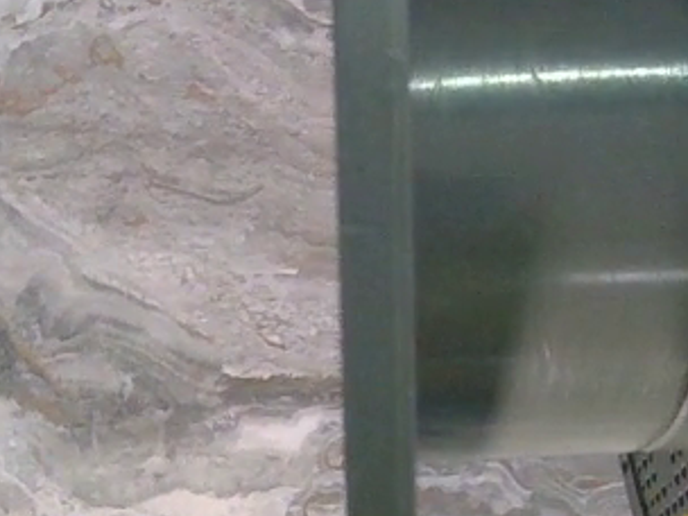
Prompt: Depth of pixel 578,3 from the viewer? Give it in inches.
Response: Roughly 4.0 in

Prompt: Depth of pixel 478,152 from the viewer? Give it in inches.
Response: Roughly 3.8 in

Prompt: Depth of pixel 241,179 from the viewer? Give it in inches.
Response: Roughly 15.2 in

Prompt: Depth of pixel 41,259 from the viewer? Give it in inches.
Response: Roughly 14.5 in

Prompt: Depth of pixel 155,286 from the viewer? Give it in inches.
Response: Roughly 14.7 in

